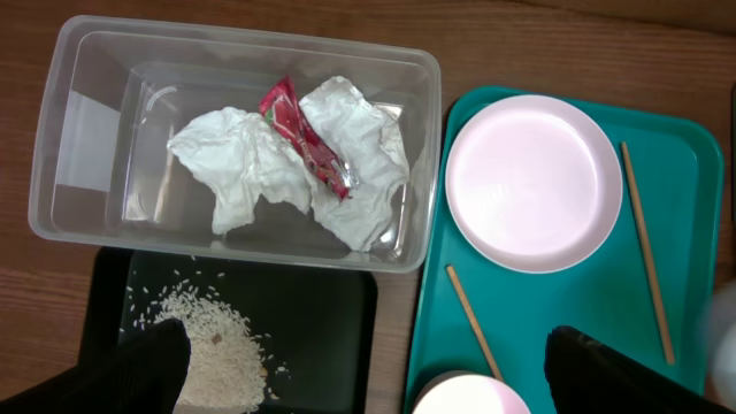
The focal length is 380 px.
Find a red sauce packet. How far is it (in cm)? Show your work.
Position in the image: (280, 109)
Edge pixels: (271, 90), (344, 198)
Apparent size = sqrt((344 - 271)^2 + (198 - 90)^2) = 130 px
True size ≈ 12.7 cm
Depth = focal length * true size / apparent size = 380 * 12.7 / 130 = 37.1 cm
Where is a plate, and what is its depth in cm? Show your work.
Position in the image: (535, 185)
Edge pixels: (445, 184), (621, 184)
Apparent size = 621 - 445 = 176 px
True size ≈ 18.8 cm
Depth = focal length * true size / apparent size = 380 * 18.8 / 176 = 40.6 cm
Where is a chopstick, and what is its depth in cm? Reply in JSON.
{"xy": [625, 148], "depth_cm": 41.2}
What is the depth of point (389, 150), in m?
0.382
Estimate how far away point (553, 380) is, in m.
0.092
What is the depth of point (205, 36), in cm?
31.3
